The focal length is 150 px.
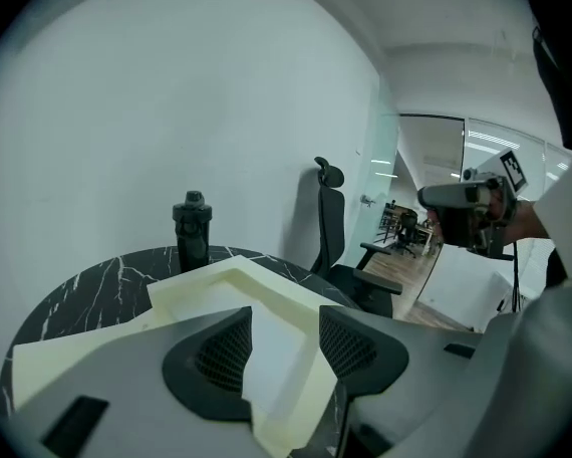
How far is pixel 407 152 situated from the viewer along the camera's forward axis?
8.884 feet

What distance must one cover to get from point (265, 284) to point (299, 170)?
2.629 feet

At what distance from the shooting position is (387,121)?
1458 millimetres

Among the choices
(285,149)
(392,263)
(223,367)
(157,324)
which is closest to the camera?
(223,367)

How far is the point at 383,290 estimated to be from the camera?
1.868 feet

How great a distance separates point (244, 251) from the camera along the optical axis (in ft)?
1.873

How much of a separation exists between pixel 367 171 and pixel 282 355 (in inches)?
66.43

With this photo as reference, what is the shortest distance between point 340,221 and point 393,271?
2004 millimetres

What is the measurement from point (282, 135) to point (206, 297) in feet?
2.783

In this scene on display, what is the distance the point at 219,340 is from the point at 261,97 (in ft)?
3.050

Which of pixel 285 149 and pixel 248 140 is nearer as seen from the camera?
pixel 248 140

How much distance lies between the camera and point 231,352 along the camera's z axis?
2.56 inches

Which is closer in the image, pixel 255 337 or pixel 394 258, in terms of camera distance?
pixel 255 337

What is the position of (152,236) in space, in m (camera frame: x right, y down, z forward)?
(-0.572, 0.025, 0.523)

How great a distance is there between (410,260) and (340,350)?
3.751 meters

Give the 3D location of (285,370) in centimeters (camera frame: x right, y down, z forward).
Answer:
(-0.1, 21.9, 18.1)

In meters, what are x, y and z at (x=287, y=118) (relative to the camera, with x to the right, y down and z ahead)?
(0.009, -0.630, 0.760)

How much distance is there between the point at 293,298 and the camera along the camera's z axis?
0.267 m

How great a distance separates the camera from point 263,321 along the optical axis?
10.65 inches

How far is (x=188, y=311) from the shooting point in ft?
0.810

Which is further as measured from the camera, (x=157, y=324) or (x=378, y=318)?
(x=157, y=324)

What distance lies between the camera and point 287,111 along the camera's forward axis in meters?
0.747

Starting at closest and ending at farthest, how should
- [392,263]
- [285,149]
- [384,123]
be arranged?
[285,149] < [384,123] < [392,263]
